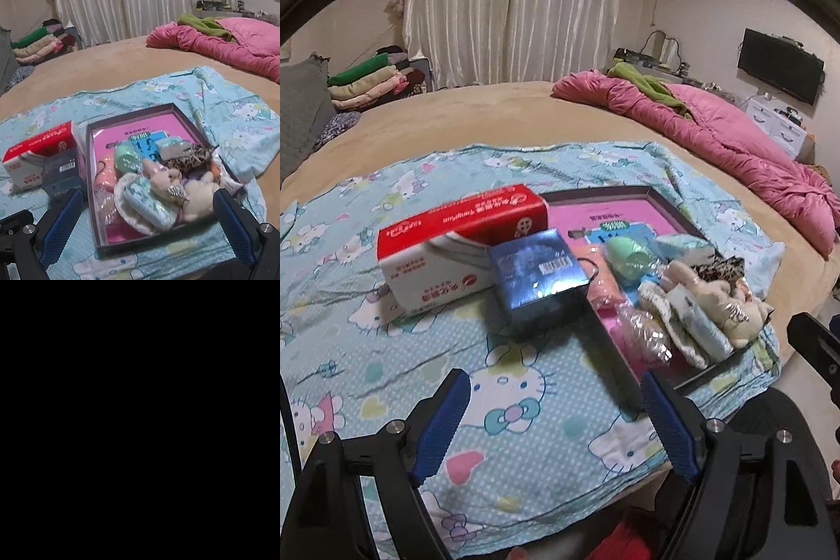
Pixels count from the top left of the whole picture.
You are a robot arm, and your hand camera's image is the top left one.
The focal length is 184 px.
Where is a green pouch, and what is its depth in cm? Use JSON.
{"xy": [128, 158], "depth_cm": 30.3}
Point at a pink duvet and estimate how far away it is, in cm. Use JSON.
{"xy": [271, 62], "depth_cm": 55.4}
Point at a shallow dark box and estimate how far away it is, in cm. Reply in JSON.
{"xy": [91, 173], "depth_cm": 32.6}
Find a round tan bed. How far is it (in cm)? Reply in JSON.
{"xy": [123, 62], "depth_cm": 93.2}
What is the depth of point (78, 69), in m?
0.974
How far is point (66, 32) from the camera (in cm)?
209.3
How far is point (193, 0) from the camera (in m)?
2.455
